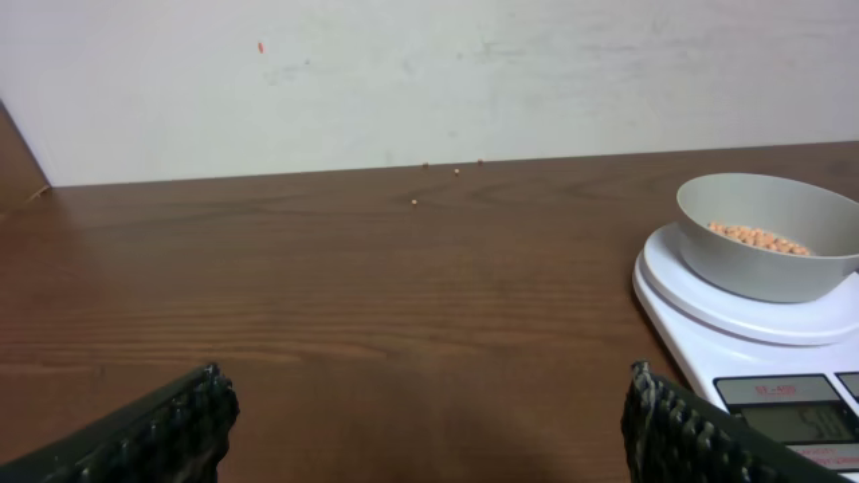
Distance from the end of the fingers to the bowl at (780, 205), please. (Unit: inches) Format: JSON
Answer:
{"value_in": 14.5}
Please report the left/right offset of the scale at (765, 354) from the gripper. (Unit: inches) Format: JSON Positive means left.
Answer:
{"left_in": -8.2}
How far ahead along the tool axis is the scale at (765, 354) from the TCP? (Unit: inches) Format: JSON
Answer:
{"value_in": 5.6}
